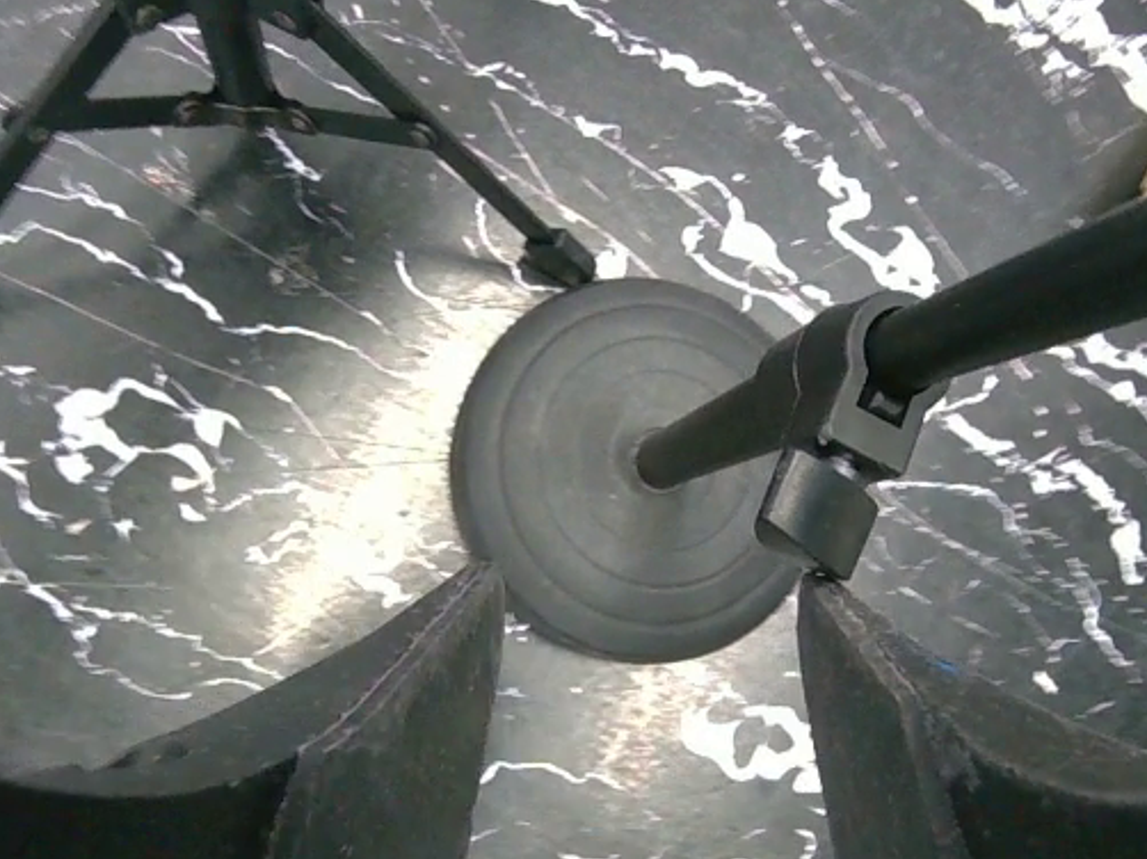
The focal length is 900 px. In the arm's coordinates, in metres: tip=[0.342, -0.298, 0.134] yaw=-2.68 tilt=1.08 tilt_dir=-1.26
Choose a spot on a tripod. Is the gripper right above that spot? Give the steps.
Tripod: pixel (222, 44)
Where the gripper would land: (543, 614)
Offset right in the picture ≈ -0.087 m
Offset up in the picture ≈ 0.127 m
Picture right, in the arm's axes = (cos(yaw), sin(yaw)) = (cos(-2.68), sin(-2.68)) = (-0.895, -0.445)
Picture up, in the arm's axes = (-sin(yaw), cos(yaw)) = (0.445, -0.895)
Move = offset right × picture right + offset up × picture up = -0.087 × (-0.895, -0.445) + 0.127 × (0.445, -0.895) = (0.134, -0.075) m
New position = tip + move = (0.342, -0.298) + (0.134, -0.075) = (0.476, -0.373) m
Length of the move = √(0.134² + (-0.075)²) = 0.154 m
Lined up (within 0.02 m)? 0.154 ≥ 0.02, so no
